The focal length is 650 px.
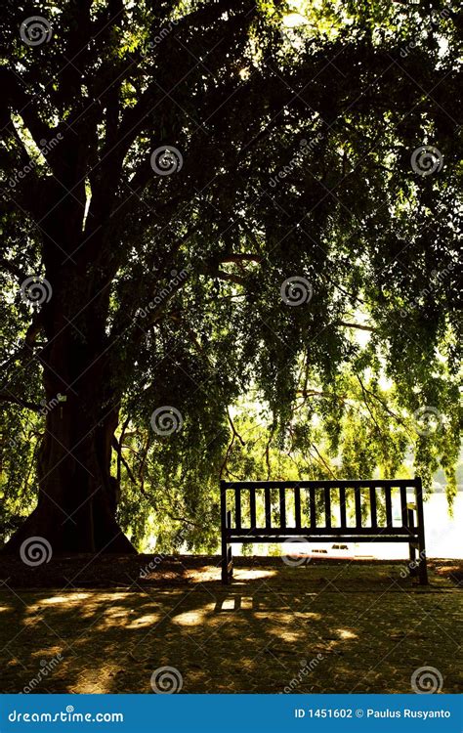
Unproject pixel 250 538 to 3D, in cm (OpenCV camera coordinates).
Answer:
(21, 186, 700)

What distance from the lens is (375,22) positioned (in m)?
8.59

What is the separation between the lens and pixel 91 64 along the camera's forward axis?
29.0 ft

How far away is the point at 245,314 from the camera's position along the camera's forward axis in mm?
10477

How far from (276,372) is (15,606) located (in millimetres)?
5373

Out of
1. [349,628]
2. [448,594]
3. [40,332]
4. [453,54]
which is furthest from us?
[40,332]

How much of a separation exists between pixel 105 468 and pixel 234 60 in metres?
6.49

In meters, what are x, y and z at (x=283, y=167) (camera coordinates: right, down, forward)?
(0.68, -2.57, 8.35)

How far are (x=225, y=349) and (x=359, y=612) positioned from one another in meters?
5.56

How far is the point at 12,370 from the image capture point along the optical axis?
467 inches

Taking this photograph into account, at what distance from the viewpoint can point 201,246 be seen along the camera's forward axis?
29.2 feet

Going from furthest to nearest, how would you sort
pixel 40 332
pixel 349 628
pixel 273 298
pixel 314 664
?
1. pixel 40 332
2. pixel 273 298
3. pixel 349 628
4. pixel 314 664

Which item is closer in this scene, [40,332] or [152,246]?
[152,246]

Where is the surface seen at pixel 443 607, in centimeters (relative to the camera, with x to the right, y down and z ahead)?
(192, 217, 583)

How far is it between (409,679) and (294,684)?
0.71 metres

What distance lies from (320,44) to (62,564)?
7550mm

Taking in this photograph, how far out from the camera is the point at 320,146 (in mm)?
8609

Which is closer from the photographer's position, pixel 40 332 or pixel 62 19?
pixel 62 19

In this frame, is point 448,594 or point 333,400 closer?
point 448,594

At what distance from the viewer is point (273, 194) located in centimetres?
839

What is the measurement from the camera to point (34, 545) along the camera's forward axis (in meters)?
9.39

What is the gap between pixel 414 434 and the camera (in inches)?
523

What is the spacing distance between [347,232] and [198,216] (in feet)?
7.17
